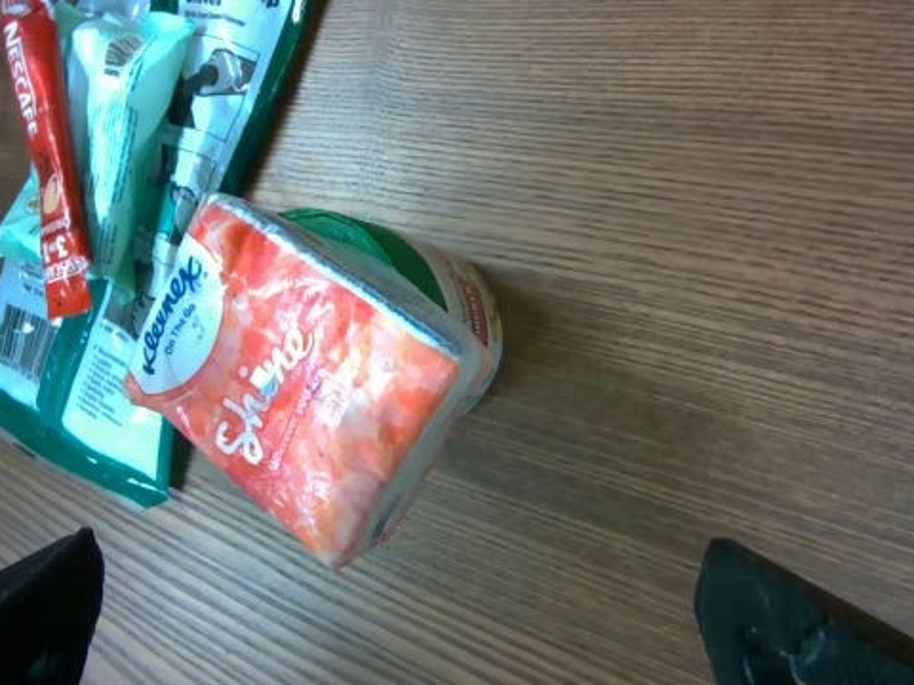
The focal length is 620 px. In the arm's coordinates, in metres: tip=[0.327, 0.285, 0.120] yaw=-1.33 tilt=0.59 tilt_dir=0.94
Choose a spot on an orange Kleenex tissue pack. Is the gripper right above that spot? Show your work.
Orange Kleenex tissue pack: pixel (318, 351)
Going straight down, the gripper lands at: (550, 447)
Offset right in the picture ≈ -0.026 m
Offset up in the picture ≈ 0.033 m
Picture right, in the arm's axes = (cos(yaw), sin(yaw)) = (cos(-1.33), sin(-1.33)) = (0.238, -0.971)
Picture up, in the arm's axes = (-sin(yaw), cos(yaw)) = (0.971, 0.238)
Move = offset right · picture right + offset up · picture up = -0.026 · (0.238, -0.971) + 0.033 · (0.971, 0.238) = (0.026, 0.033) m
Target = tip + move = (0.327, 0.285) + (0.026, 0.033) = (0.353, 0.318) m
Distance to move = √(0.026² + 0.033²) = 0.042 m
Lined up (within 0.02 m)? 0.042 ≥ 0.02, so no
